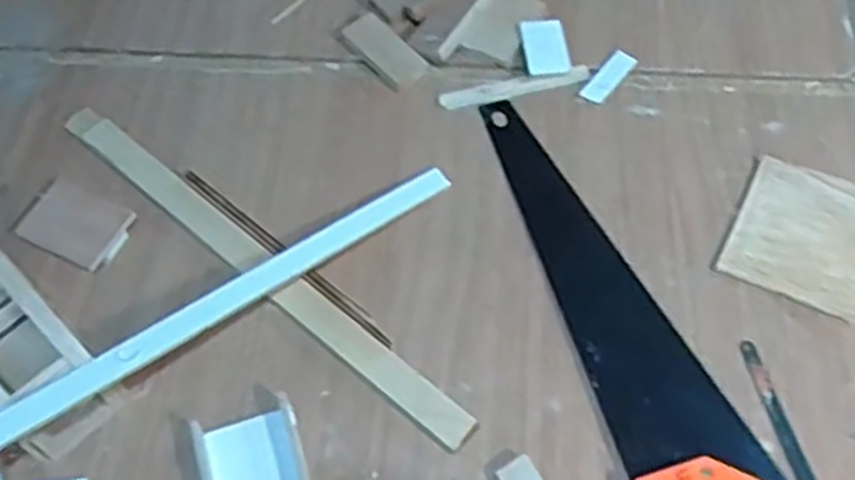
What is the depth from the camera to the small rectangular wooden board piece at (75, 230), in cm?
80.5
